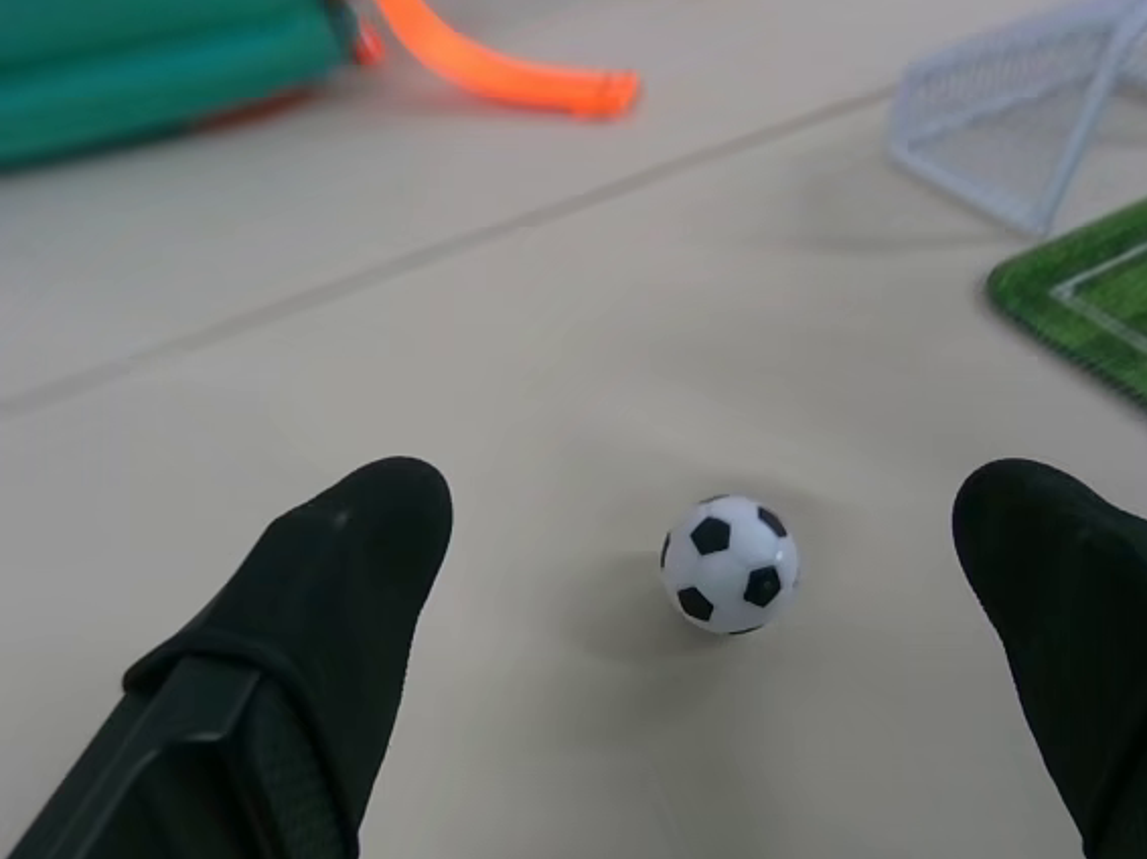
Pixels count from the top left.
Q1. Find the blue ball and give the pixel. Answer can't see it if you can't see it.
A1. can't see it

